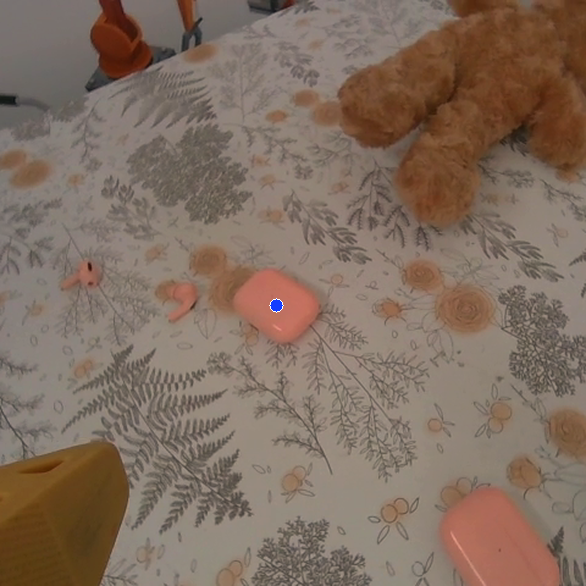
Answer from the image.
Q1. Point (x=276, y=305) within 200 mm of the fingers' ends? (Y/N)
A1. N

